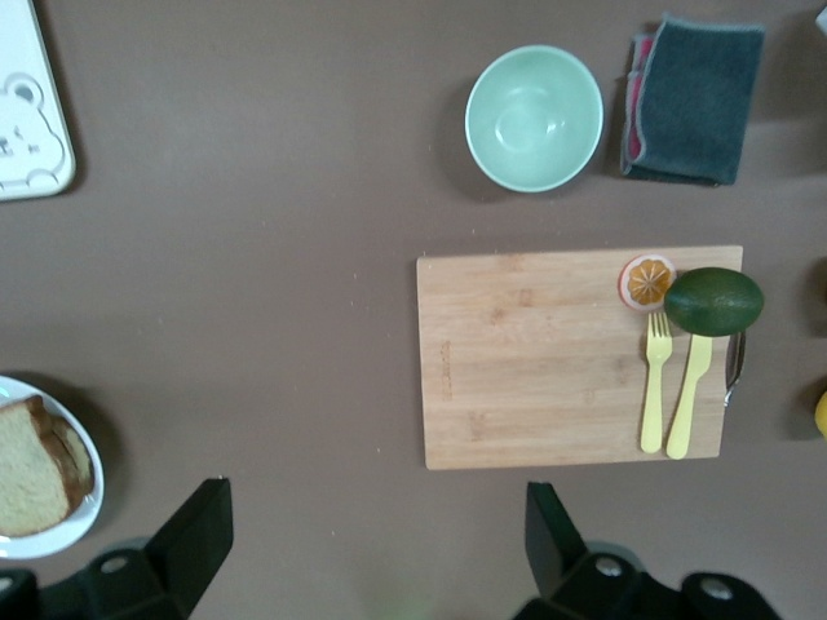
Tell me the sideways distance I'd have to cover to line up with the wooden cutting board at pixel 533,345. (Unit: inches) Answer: 5.3 inches to the right
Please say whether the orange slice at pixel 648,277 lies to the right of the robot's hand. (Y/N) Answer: Y
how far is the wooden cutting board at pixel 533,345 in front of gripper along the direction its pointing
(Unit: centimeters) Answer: 36.0 centimeters
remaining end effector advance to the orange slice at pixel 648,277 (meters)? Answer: 0.344 meters
